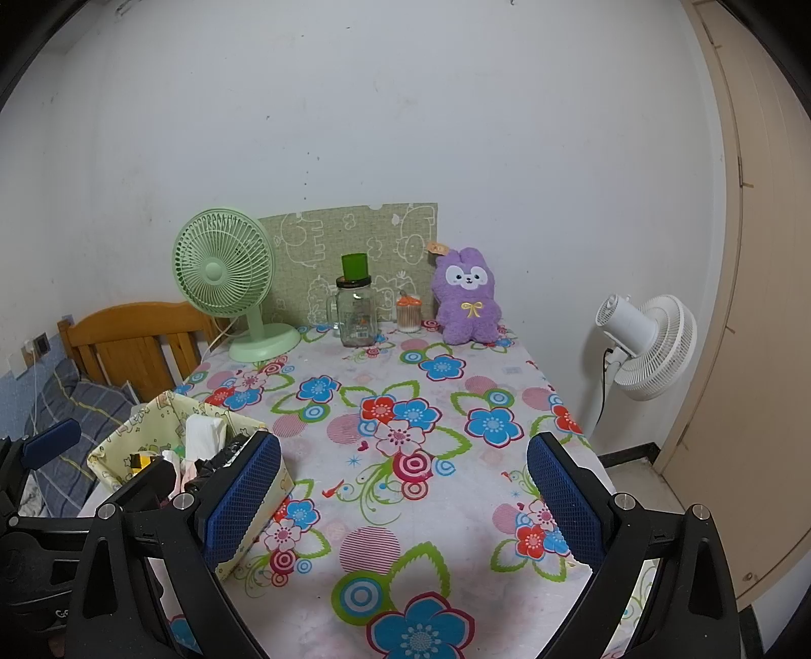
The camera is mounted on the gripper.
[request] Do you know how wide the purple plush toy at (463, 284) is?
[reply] 12.0 cm
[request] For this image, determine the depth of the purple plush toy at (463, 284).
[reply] 62.8 cm
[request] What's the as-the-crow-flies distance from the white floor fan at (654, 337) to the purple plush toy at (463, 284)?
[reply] 49.9 cm
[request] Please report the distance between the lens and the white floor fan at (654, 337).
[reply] 57.5 cm
